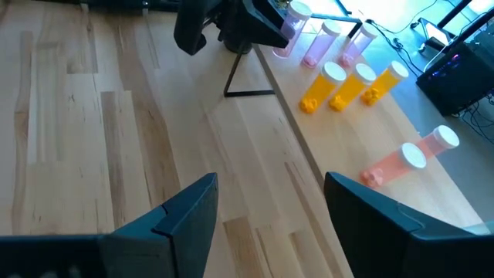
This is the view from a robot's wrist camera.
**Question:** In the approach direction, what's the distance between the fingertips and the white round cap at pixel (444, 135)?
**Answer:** Approx. 15.6 cm

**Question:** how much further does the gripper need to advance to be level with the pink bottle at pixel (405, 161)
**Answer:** Approx. 11.5 cm

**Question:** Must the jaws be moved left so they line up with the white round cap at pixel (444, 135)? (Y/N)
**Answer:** N

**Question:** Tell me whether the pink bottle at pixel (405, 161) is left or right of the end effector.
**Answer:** Right

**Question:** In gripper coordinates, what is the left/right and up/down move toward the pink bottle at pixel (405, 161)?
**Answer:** 13.2 cm to the right, 4.4 cm down

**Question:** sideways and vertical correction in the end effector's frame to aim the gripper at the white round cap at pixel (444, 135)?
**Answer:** 19.6 cm to the right, 3.4 cm down

